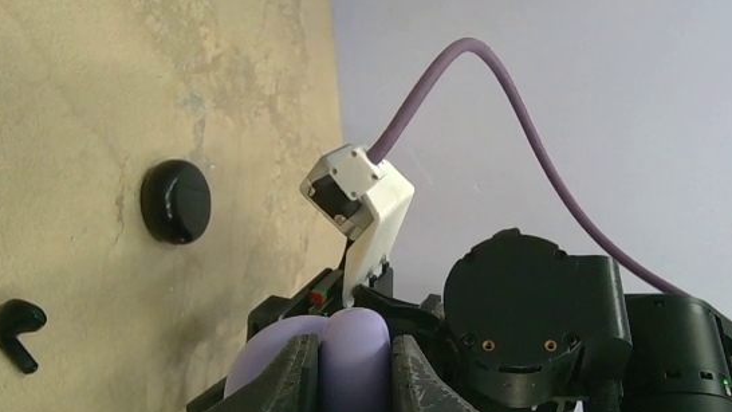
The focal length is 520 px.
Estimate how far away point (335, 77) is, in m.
0.652
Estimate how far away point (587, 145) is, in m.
0.655
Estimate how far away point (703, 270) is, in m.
0.678
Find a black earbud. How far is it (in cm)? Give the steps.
Location: (18, 316)
Edge pixels: (12, 361), (23, 300)
Size in pixels = sqrt((23 - 12)^2 + (361 - 300)^2) = 62 px
True size ≈ 2.5 cm
Depth = focal length * true size / size in pixels = 520 * 2.5 / 62 = 21.0 cm
